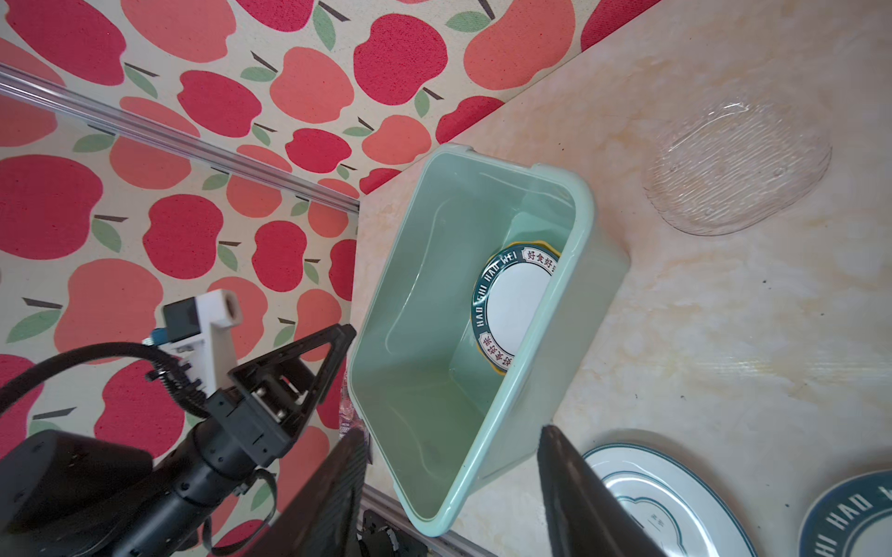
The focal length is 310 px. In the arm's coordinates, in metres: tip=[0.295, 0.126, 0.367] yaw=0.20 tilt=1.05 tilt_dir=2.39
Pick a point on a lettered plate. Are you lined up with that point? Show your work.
Lettered plate: at (673, 505)
Going straight down, the gripper lands at: (682, 391)
Gap right in the image ≈ -0.028 m
Gap up in the image ≈ -0.103 m
Image right, in the arm's axes = (cos(yaw), sin(yaw)) = (cos(0.20), sin(0.20)) = (0.980, 0.199)
Image up, in the arm's axes = (-sin(yaw), cos(yaw)) = (-0.199, 0.980)
Move = gap right × image right + gap up × image up = -0.028 × (0.980, 0.199) + (-0.103) × (-0.199, 0.980) = (-0.007, -0.107) m
Goal = tip + move = (0.295, 0.126) + (-0.007, -0.107) = (0.288, 0.019) m
Distance to move = √((-0.007)² + (-0.107)²) = 0.107 m
Lined up (within 0.02 m)? 0.107 ≥ 0.02, so no
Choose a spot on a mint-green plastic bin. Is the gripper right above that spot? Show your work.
Mint-green plastic bin: at (456, 420)
Going straight down, the gripper lands at: (682, 391)
Gap right in the image ≈ -0.287 m
Gap up in the image ≈ -0.045 m
Image right, in the arm's axes = (cos(yaw), sin(yaw)) = (cos(0.20), sin(0.20)) = (0.980, 0.199)
Image up, in the arm's axes = (-sin(yaw), cos(yaw)) = (-0.199, 0.980)
Move = gap right × image right + gap up × image up = -0.287 × (0.980, 0.199) + (-0.045) × (-0.199, 0.980) = (-0.272, -0.101) m
Goal = tip + move = (0.295, 0.126) + (-0.272, -0.101) = (0.023, 0.025) m
Distance to move = √((-0.272)² + (-0.101)²) = 0.290 m
Lined up (within 0.02 m)? 0.290 ≥ 0.02, so no
